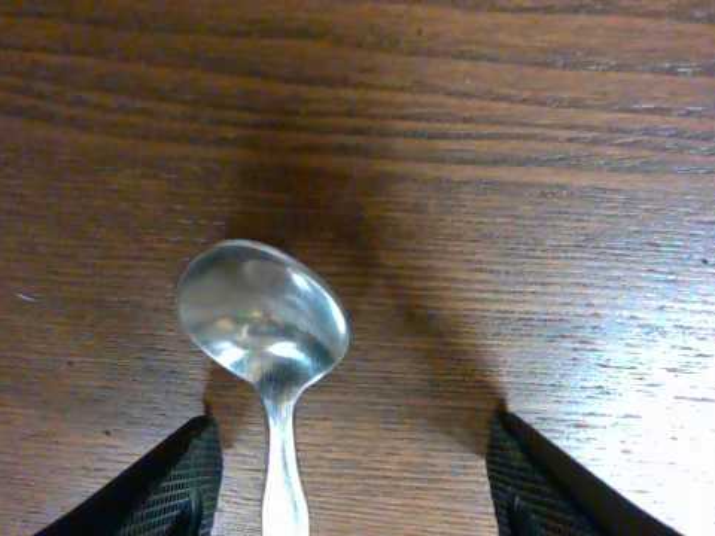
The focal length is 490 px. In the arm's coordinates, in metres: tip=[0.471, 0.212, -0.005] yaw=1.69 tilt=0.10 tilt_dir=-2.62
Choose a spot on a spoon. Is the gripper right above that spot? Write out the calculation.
Spoon: at (261, 314)
Spot straight below the gripper: (353, 433)
Error right in the image: about -0.016 m
Error up in the image: about 0.029 m
Image right, in the arm's axes = (cos(yaw), sin(yaw)) = (cos(1.69), sin(1.69)) = (-0.119, 0.993)
Image up, in the arm's axes = (-sin(yaw), cos(yaw)) = (-0.993, -0.119)
Move = error right * image right + error up * image up = -0.016 * (-0.119, 0.993) + 0.029 * (-0.993, -0.119) = (-0.027, -0.019) m
Goal = tip + move = (0.471, 0.212) + (-0.027, -0.019) = (0.444, 0.193) m
Distance to move = sqrt((-0.027)^2 + (-0.019)^2) = 0.033 m
Lined up (within 0.02 m)? 0.033 >= 0.02, so no
